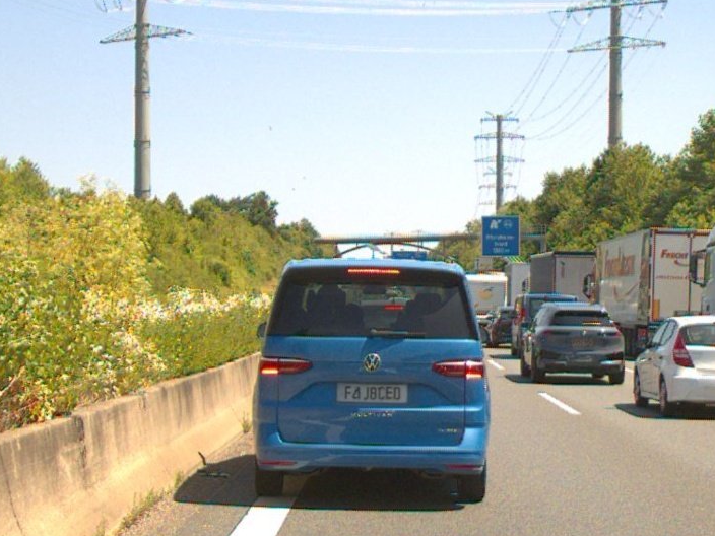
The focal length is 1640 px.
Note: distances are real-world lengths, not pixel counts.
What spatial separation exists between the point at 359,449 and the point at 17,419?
3376 millimetres

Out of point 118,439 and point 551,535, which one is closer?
point 551,535

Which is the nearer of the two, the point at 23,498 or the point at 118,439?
the point at 23,498

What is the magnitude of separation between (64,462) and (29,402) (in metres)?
0.45

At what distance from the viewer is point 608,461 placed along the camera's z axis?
55.6ft

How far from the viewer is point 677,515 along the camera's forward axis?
12.4 metres

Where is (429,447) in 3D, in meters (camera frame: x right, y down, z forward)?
(0.55, 1.31, 12.50)

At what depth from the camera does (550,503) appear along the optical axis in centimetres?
1333

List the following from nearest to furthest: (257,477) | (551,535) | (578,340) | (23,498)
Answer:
(23,498) → (551,535) → (257,477) → (578,340)

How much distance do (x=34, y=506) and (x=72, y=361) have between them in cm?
188

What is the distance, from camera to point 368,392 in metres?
12.6

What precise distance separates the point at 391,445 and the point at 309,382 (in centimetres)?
77

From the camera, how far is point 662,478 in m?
15.4

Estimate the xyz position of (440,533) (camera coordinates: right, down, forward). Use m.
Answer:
(0.58, 1.77, 11.42)

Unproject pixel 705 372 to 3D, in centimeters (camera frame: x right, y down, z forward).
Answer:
(512, 145, 2395)

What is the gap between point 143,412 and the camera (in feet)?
43.0

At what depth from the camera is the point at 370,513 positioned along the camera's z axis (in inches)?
486

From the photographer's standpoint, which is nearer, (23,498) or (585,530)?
(23,498)

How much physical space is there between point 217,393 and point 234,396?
6.36 feet

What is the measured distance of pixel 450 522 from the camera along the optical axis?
1175 centimetres

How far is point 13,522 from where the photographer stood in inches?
338

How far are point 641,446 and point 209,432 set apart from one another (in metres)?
5.32

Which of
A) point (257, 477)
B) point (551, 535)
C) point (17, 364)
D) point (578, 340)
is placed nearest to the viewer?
point (17, 364)
